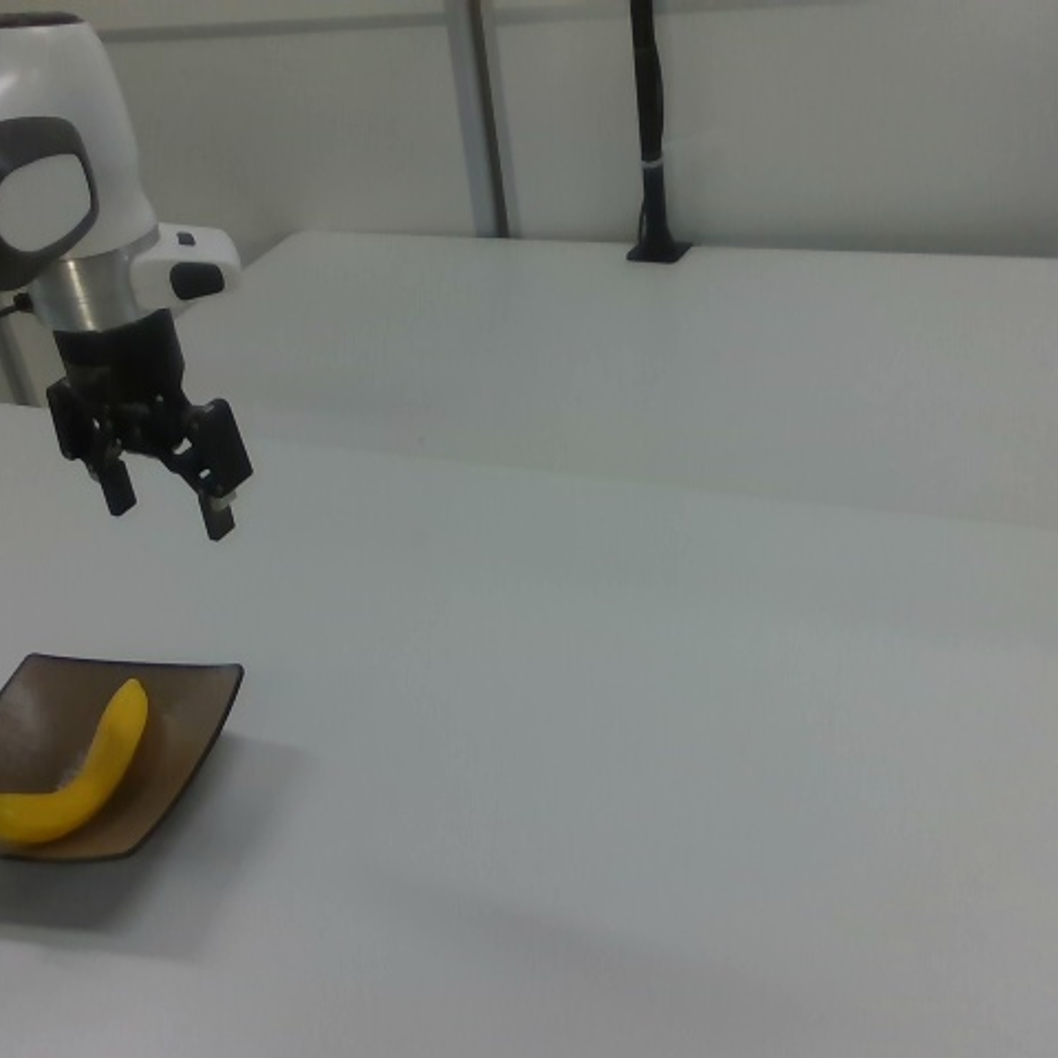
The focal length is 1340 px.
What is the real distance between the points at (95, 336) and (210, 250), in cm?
9.3
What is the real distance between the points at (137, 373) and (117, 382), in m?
0.01
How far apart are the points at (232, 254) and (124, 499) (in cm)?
22.2
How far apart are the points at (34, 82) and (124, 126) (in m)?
0.07
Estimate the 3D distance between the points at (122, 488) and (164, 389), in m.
0.13
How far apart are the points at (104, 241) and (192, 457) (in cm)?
16.1
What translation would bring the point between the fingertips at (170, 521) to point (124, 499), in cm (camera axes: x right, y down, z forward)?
-3.7, -1.6, 1.6
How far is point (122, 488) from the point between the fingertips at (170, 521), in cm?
4.7
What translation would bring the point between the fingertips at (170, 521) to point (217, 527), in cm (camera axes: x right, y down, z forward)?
4.0, 0.5, -3.3
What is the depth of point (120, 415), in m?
0.90
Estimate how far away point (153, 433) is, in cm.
88.8
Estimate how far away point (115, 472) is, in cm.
95.9
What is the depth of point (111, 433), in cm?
90.2
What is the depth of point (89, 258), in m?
0.80
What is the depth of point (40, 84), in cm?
73.9
